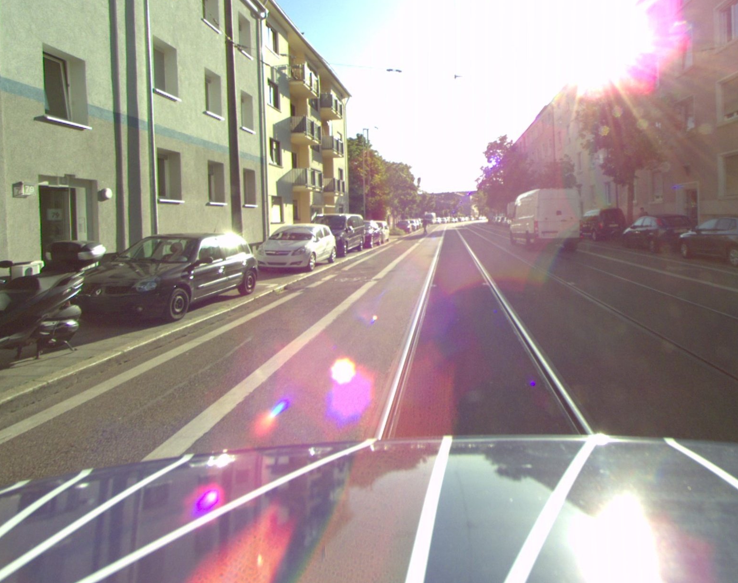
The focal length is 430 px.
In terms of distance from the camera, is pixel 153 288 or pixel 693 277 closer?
pixel 153 288

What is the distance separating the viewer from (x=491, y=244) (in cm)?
2237

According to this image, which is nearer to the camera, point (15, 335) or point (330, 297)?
point (15, 335)

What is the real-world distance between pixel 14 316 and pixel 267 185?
14.6 m

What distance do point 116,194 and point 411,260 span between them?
9.62m

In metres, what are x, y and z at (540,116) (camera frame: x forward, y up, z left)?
(47.74, 21.22, -20.92)

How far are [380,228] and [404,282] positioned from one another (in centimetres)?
1588

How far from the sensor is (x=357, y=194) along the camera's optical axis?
41432 mm

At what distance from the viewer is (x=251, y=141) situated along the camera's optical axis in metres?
18.1

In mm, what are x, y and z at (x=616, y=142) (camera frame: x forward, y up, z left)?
(18133, 6998, -11771)

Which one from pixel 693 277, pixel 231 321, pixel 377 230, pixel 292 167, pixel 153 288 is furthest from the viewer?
pixel 377 230

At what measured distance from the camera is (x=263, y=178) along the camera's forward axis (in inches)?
763

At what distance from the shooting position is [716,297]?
7.20 meters

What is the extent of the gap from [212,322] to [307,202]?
18.6 meters

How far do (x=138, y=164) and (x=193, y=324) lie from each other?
6.16 metres

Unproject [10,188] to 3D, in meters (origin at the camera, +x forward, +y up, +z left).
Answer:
(9.16, 2.01, 6.51)

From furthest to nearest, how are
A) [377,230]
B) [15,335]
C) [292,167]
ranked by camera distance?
[377,230] > [292,167] > [15,335]

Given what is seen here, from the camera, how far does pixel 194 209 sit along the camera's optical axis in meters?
14.7

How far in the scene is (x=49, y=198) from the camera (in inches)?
462

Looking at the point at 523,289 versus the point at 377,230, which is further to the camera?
the point at 377,230

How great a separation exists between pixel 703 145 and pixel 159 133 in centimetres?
2136

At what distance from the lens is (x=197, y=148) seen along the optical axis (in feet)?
47.9

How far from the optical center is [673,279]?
9.33 m
